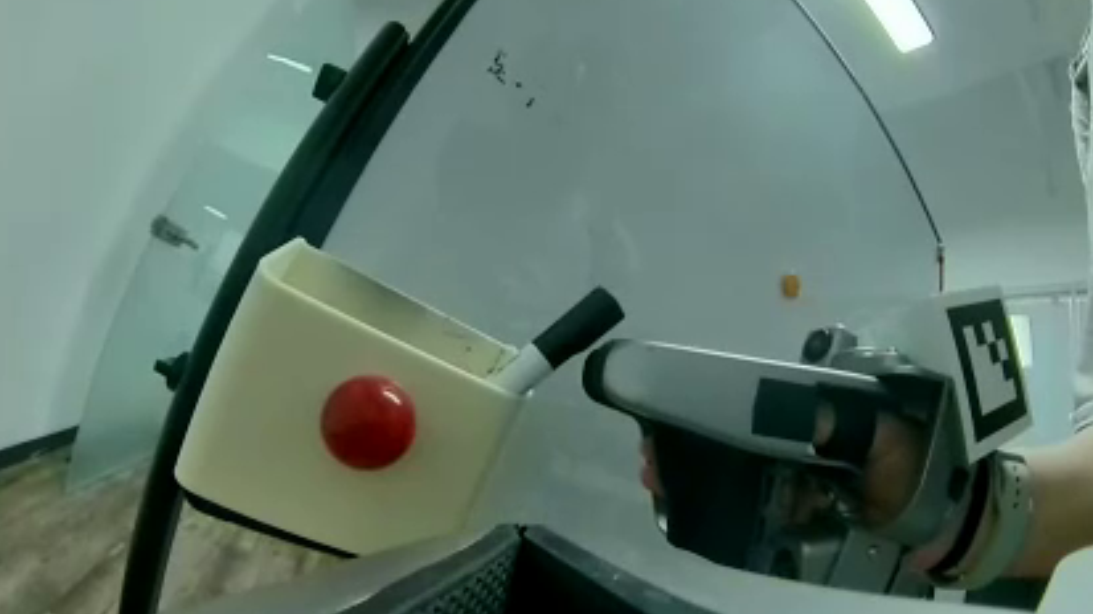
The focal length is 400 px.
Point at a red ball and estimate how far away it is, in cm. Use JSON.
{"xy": [366, 419], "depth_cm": 11.9}
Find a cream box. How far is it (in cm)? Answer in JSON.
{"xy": [265, 393], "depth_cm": 12.3}
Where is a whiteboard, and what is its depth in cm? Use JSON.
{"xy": [729, 109], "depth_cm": 37.9}
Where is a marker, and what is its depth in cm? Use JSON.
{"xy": [565, 329], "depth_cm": 17.0}
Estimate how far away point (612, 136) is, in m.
0.31
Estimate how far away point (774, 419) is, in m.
0.13
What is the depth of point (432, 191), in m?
0.25
